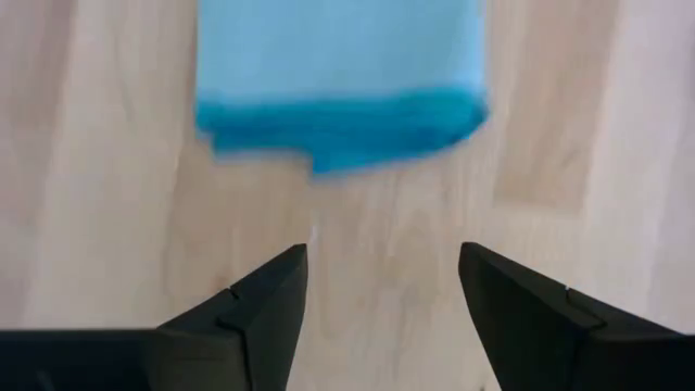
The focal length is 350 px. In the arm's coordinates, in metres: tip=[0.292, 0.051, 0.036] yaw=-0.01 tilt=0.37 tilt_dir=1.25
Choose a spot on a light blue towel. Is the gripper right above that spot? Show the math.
Light blue towel: at (341, 80)
Going straight down, the gripper lands at: (359, 238)
Gap right in the picture ≈ -0.009 m
Gap up in the picture ≈ 0.068 m
Picture right, in the arm's axes = (cos(yaw), sin(yaw)) = (cos(-0.01), sin(-0.01)) = (1.000, -0.010)
Picture up, in the arm's axes = (-sin(yaw), cos(yaw)) = (0.010, 1.000)
Move = gap right * picture right + gap up * picture up = -0.009 * (1.000, -0.010) + 0.068 * (0.010, 1.000) = (-0.008, 0.068) m
Goal = tip + move = (0.292, 0.051) + (-0.008, 0.068) = (0.284, 0.119) m
Distance to move = sqrt((-0.008)^2 + 0.068^2) = 0.068 m
Lined up (within 0.02 m)? 0.068 >= 0.02, so no
